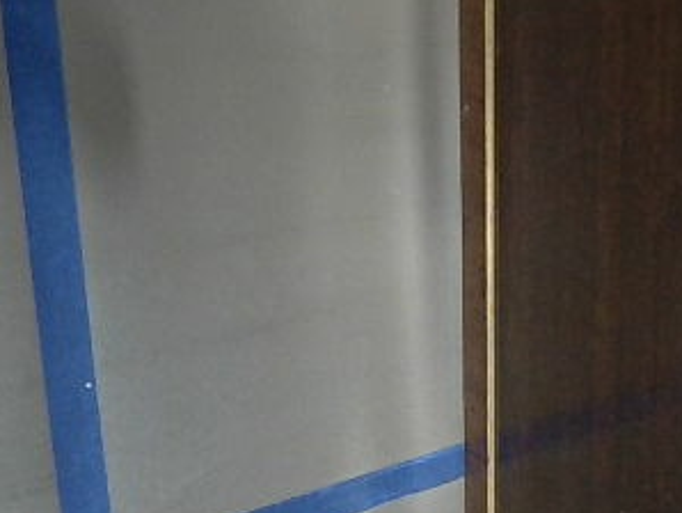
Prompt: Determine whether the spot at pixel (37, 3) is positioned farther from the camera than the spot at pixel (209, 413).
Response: No.

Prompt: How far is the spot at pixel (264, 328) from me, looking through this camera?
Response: It's about 9.8 inches away.

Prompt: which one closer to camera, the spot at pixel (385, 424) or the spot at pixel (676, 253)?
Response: The spot at pixel (676, 253) is the nearer one.

